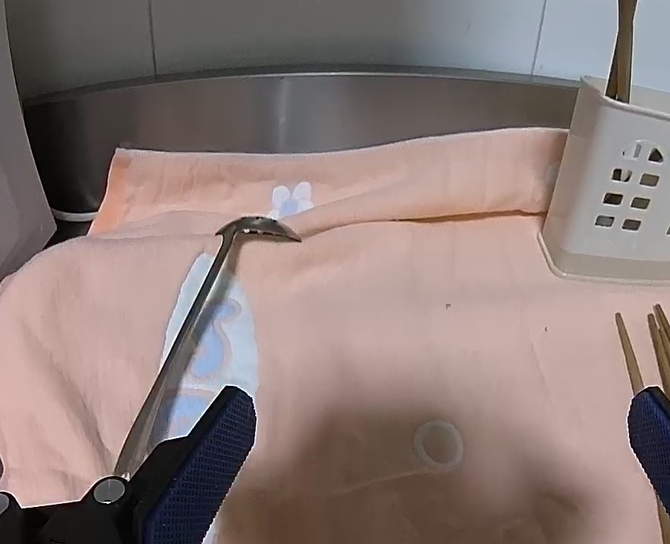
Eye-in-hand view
Between point (493, 465) and point (512, 93), how far is it, in millimeters?

Just about 285 millimeters.

Report the depth value at point (123, 50). Report lengths in millimeters.

Approximately 346 millimeters.

How far is point (480, 141) from where the picture was taken, in millimeters?

Close to 355 millimeters.

Are the camera and point (493, 465) separated by more than 100 millimeters?

Yes

